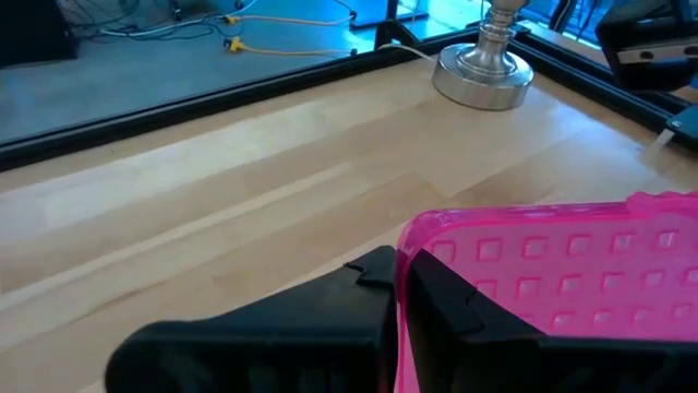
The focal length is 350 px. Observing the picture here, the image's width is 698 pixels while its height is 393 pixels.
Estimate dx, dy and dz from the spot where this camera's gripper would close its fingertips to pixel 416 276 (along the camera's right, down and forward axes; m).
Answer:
(0.005, -0.001, -0.028)

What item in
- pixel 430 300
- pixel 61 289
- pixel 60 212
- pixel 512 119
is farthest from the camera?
pixel 512 119

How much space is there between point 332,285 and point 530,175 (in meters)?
0.355

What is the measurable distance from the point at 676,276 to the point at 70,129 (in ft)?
1.540

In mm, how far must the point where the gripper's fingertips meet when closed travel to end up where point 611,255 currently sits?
84

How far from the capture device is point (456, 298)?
7.0cm

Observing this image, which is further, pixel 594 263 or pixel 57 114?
pixel 57 114

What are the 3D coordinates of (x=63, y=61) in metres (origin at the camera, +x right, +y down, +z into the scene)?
(-1.885, -0.904, 2.282)

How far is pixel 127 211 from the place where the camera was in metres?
0.299

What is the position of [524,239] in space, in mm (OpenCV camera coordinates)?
(58, 13, 120)

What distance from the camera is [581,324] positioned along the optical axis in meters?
0.138

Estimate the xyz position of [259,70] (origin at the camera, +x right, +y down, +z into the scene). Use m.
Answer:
(-0.640, -0.889, 2.415)

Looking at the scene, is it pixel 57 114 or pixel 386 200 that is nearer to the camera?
pixel 386 200

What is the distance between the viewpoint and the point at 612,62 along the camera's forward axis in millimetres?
208

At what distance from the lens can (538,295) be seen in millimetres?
129

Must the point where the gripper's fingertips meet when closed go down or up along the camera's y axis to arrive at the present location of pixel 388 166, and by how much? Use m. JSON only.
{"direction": "up", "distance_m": 0.053}

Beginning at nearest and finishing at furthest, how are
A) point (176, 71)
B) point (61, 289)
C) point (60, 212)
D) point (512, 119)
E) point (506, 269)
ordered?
point (506, 269) < point (61, 289) < point (60, 212) < point (512, 119) < point (176, 71)

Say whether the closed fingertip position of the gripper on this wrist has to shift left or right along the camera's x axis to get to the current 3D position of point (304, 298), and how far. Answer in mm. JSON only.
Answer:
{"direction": "left", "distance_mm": 19}

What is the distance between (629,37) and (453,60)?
0.294m

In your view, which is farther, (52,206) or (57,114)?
(57,114)

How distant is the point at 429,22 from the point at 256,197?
3304 millimetres

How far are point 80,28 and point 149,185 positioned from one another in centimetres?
317.3

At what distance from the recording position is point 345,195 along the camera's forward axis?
1.083 ft

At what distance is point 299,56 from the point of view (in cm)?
258.7

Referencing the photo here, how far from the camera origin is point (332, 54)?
266.3 cm

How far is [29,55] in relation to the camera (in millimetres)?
2214

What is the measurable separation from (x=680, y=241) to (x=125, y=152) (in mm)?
416
